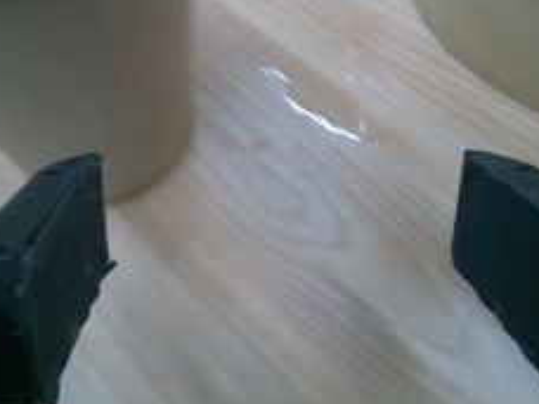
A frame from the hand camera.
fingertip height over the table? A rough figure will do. Approx. 0.03 metres
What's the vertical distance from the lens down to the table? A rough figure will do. Approx. 0.12 metres
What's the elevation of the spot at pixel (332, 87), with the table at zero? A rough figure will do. Approx. 0.00 metres
